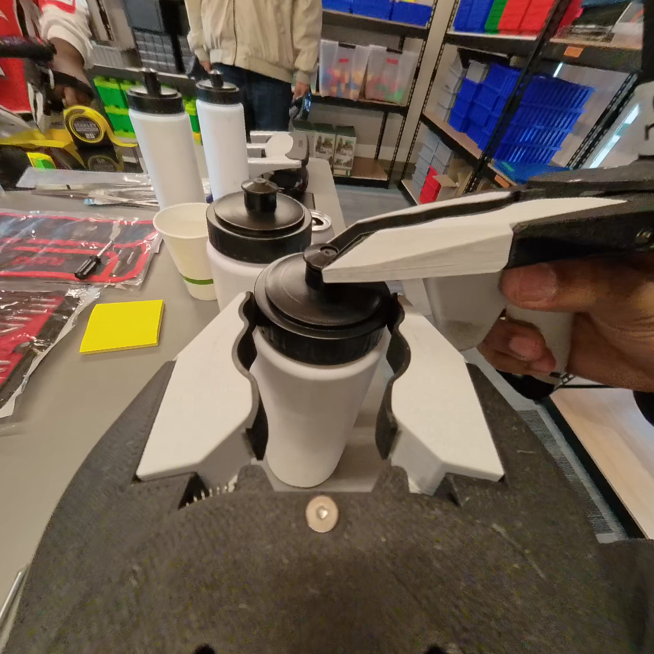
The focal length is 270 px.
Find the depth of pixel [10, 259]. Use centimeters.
39.3 centimeters
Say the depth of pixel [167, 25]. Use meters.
1.919 meters
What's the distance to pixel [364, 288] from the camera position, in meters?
0.123 meters
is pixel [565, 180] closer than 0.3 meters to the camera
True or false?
true
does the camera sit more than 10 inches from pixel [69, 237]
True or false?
true
